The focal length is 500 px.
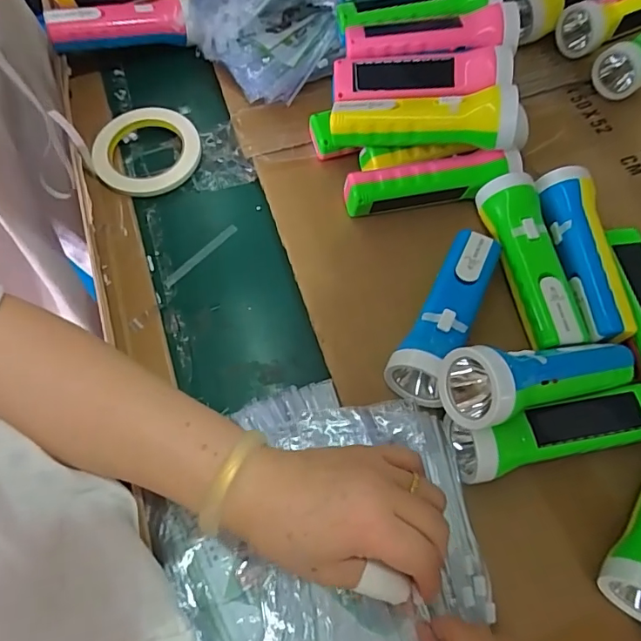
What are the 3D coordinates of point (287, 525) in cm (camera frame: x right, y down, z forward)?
(-1.7, 11.0, 26.6)

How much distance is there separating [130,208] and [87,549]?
0.34 metres

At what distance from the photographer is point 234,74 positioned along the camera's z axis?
1.757 feet

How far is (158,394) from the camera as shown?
30.3 cm

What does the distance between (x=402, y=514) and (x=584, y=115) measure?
1.612ft

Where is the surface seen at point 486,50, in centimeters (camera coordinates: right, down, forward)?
(15.0, -24.5, 45.0)

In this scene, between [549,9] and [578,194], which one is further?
[549,9]

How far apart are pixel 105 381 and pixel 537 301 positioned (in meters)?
0.34

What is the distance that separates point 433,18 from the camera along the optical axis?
0.48 metres

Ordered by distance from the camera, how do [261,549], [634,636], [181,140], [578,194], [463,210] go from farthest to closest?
[181,140]
[463,210]
[578,194]
[634,636]
[261,549]

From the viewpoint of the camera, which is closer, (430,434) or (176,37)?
(430,434)

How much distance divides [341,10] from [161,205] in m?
0.28

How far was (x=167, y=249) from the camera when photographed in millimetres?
497

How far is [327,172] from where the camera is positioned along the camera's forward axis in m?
0.50

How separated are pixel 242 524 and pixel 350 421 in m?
0.12

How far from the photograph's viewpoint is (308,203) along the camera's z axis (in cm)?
48.9

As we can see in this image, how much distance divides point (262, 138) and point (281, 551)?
40.7 cm

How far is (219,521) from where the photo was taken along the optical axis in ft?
0.93

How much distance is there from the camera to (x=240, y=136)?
52.4 cm

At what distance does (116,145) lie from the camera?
1.800 ft

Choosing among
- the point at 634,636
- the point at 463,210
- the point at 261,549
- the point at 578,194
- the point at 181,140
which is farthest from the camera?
the point at 181,140

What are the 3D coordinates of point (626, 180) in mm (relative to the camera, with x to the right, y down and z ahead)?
(307, -140, 498)

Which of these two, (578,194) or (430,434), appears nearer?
(430,434)
